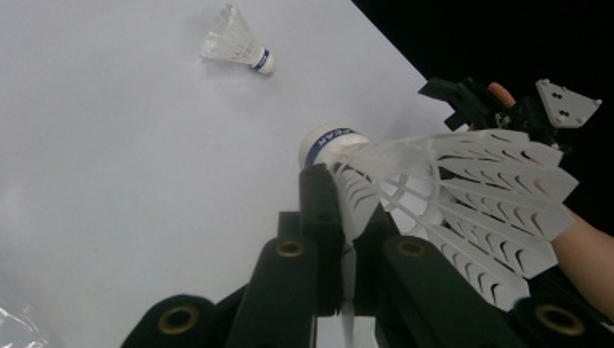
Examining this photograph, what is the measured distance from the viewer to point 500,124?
15.18 inches

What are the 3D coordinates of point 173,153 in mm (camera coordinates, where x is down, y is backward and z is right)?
(-19, -321, -124)

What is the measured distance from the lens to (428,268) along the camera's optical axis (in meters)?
0.07

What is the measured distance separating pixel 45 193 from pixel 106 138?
0.210ft

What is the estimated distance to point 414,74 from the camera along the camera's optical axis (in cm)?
55.1

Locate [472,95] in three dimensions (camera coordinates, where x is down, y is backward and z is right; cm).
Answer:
(-8.9, -39.6, 18.6)

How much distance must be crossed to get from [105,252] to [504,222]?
0.891 feet

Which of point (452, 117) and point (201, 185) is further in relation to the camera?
point (452, 117)

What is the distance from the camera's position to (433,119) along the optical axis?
1.745 ft

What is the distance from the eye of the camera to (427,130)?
0.52m

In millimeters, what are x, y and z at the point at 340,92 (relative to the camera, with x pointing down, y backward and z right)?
(-107, -458, 44)

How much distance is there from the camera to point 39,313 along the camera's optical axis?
23.5 cm

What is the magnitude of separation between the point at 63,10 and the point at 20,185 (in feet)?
0.57

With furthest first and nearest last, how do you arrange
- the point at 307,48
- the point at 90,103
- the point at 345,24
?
the point at 345,24 → the point at 307,48 → the point at 90,103

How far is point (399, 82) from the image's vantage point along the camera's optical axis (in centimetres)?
52.6

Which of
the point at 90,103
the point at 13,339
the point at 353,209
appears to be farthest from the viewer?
the point at 90,103

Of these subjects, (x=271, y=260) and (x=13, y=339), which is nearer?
(x=271, y=260)

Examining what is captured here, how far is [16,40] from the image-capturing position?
288 millimetres

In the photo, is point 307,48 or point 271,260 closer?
point 271,260

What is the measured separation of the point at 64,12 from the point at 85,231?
21.2cm

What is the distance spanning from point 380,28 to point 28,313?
59.6cm

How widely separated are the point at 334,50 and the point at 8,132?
0.37 metres

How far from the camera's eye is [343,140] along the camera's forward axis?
153 mm
